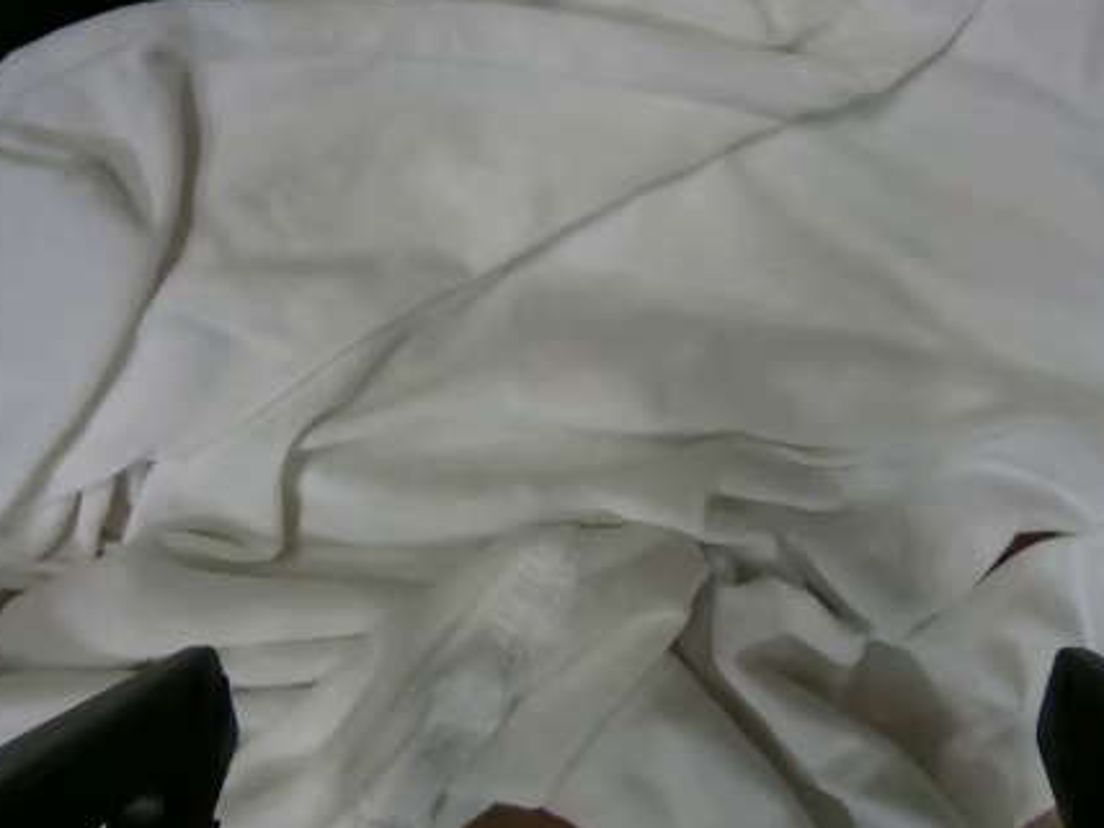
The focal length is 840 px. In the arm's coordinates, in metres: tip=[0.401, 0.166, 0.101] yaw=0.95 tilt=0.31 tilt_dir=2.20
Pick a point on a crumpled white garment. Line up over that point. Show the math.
Crumpled white garment: pixel (589, 315)
Where the gripper would land: (602, 495)
Offset right in the picture ≈ -0.002 m
Offset up in the picture ≈ 0.035 m
Picture right, in the arm's axes = (cos(yaw), sin(yaw)) = (cos(0.95), sin(0.95)) = (0.582, 0.813)
Picture up, in the arm's axes = (-sin(yaw), cos(yaw)) = (-0.813, 0.582)
Move = offset right × picture right + offset up × picture up = -0.002 × (0.582, 0.813) + 0.035 × (-0.813, 0.582) = (-0.030, 0.019) m
New position = tip + move = (0.401, 0.166) + (-0.030, 0.019) = (0.371, 0.185) m
Length of the move = √((-0.030)² + 0.019²) = 0.036 m
Lined up before the move (within 0.02 m)? 0.036 ≥ 0.02, so no
